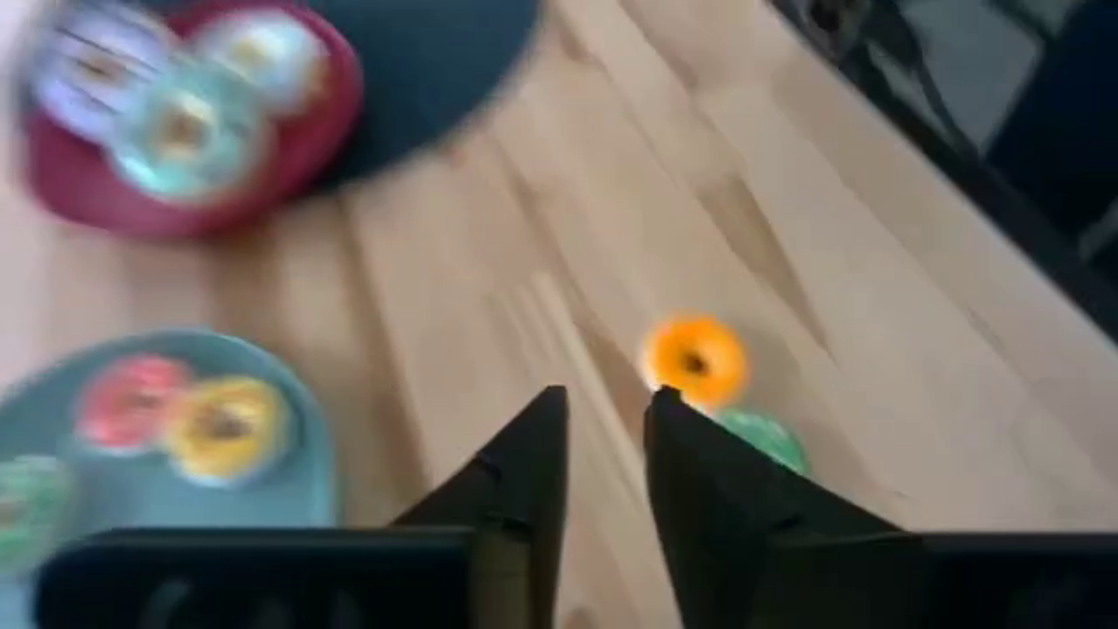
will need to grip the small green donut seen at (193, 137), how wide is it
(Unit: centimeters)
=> 8.0
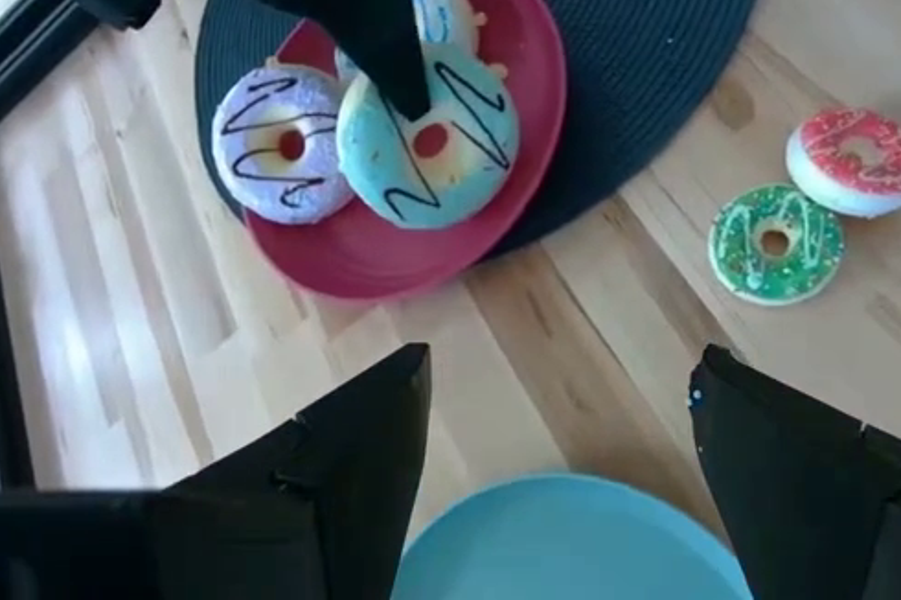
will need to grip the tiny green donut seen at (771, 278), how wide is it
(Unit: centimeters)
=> 4.8
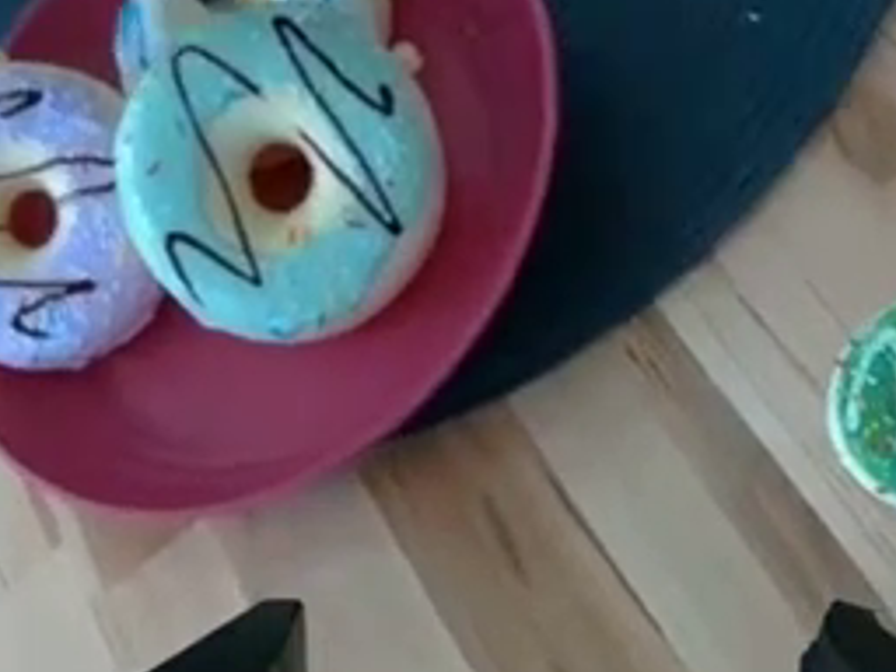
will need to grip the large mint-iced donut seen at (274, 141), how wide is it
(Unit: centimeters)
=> 7.7
